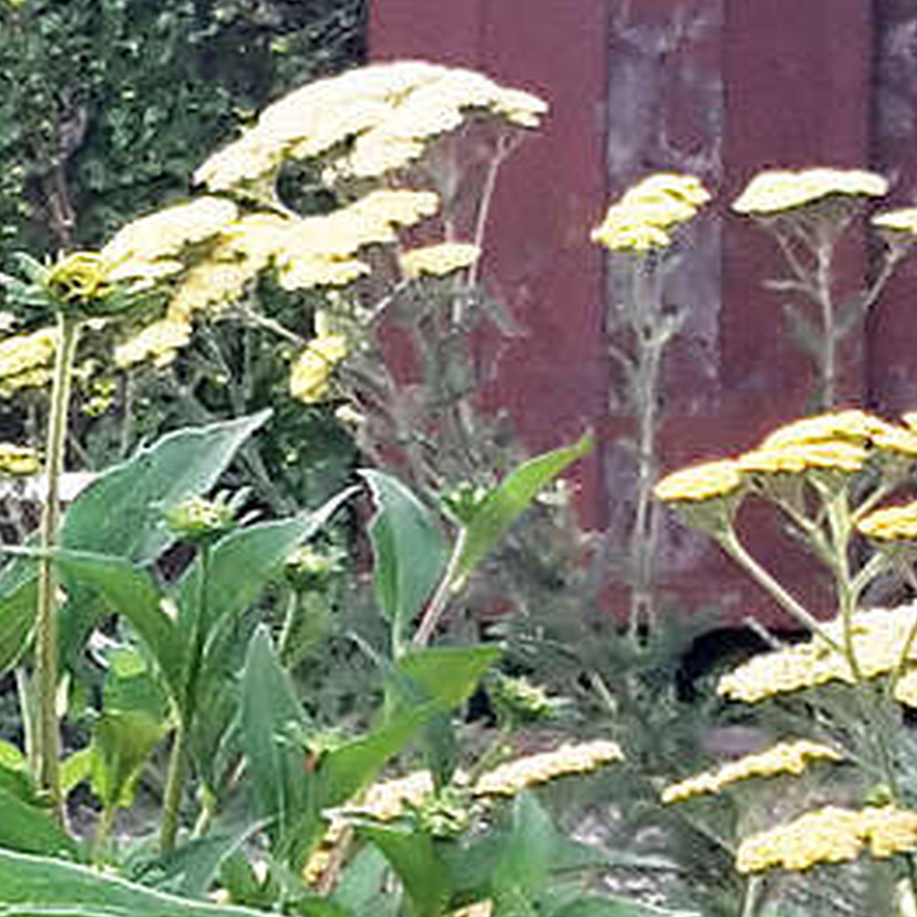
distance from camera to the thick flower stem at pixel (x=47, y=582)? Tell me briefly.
About 958 mm from the camera.
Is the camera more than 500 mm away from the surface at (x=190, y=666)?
Yes
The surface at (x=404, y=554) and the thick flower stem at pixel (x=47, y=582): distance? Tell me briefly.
Around 82 mm.
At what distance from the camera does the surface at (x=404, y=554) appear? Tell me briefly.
Around 992 mm.
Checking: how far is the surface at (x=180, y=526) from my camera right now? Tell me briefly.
956 mm.
